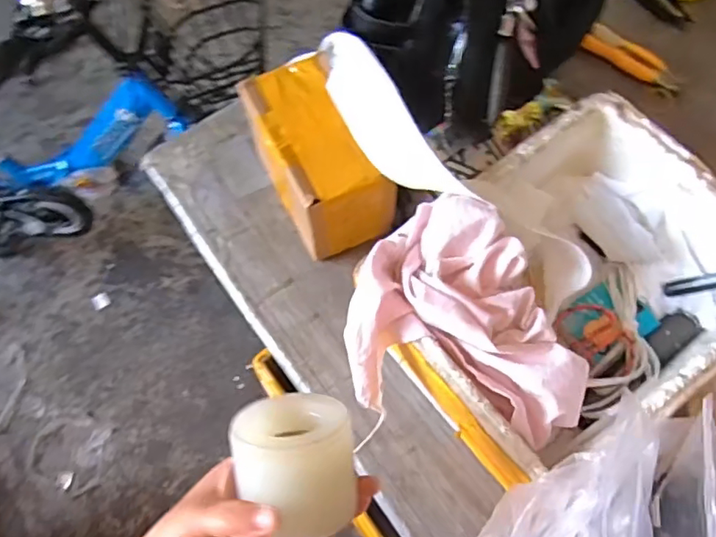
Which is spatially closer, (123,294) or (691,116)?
(691,116)

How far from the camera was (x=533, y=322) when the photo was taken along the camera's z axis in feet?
1.39

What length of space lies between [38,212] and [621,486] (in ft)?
3.96

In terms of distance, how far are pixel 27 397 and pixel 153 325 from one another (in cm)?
32.0

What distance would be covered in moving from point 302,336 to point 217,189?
0.18m

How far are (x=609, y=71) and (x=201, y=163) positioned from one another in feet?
1.47

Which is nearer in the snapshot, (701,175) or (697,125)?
(701,175)

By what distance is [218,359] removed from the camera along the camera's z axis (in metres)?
1.30

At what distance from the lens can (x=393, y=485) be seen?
0.47 metres

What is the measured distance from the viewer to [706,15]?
0.67 meters

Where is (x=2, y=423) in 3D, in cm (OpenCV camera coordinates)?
(-80.0, 35.1, 123.5)

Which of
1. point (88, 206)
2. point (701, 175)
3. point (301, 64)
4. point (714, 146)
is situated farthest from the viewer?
point (88, 206)

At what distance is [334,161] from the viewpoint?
48.6 centimetres

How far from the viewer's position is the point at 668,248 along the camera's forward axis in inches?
19.93

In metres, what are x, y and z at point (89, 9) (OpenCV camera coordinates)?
(-0.365, -0.349, 0.794)

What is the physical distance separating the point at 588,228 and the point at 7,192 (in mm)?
1138

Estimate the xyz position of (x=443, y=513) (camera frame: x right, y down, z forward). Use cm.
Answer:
(7.2, 20.6, 45.7)

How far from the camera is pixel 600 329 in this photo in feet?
1.55

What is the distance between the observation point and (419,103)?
0.53 meters

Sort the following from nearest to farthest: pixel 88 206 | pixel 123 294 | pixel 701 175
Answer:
pixel 701 175 < pixel 88 206 < pixel 123 294

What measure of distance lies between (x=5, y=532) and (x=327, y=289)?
1.12 m

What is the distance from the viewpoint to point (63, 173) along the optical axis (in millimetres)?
1110
